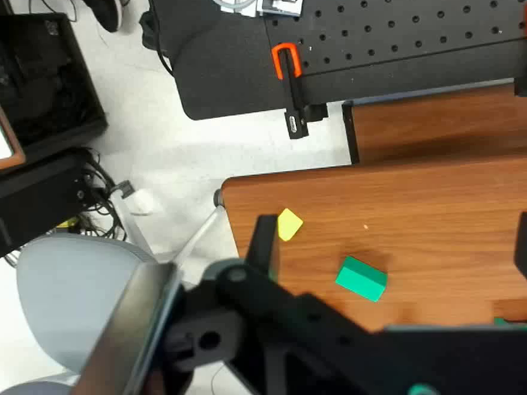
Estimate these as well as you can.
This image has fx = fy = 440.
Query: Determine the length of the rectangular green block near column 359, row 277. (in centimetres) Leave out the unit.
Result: 6.3
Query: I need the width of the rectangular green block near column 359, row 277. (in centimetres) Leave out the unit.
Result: 3.9
